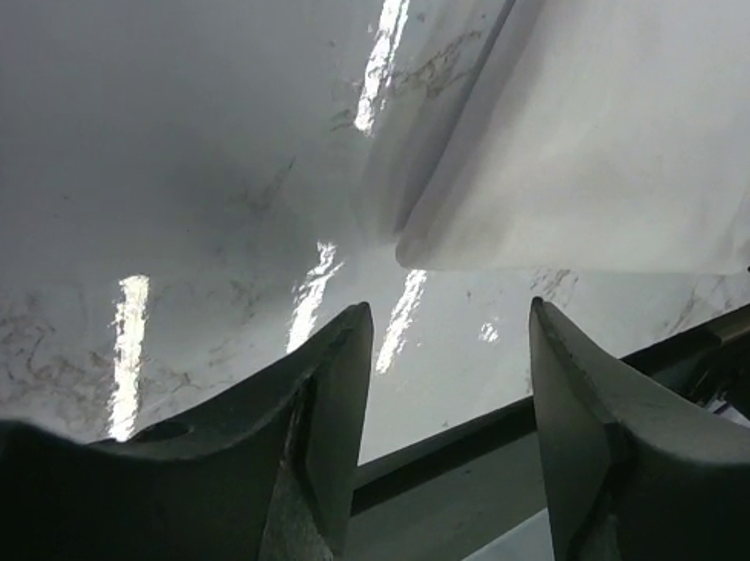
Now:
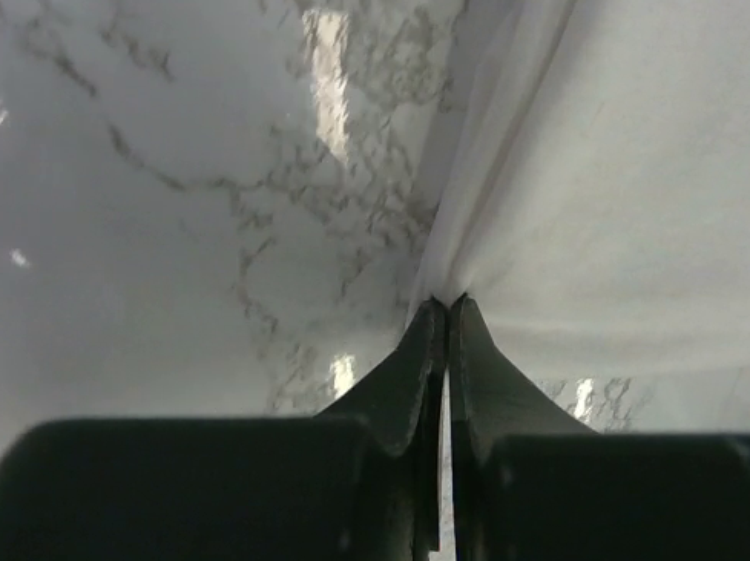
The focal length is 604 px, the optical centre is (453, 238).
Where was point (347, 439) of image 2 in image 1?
on the gripper
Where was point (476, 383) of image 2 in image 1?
on the gripper
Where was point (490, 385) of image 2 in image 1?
on the gripper
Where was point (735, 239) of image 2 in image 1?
out of view
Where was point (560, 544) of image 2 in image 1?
on the gripper
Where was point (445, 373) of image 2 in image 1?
on the gripper
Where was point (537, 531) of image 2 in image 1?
on the gripper
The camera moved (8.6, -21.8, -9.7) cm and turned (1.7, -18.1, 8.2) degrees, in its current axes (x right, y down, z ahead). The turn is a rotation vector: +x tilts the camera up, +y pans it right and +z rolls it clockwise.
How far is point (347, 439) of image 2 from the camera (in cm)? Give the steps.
Same point in image 1: it moves with the camera, so can't triangulate
Depth ≈ 3.5 cm
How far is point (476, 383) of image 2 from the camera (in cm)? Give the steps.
Same point in image 1: it moves with the camera, so can't triangulate
Depth ≈ 9.2 cm
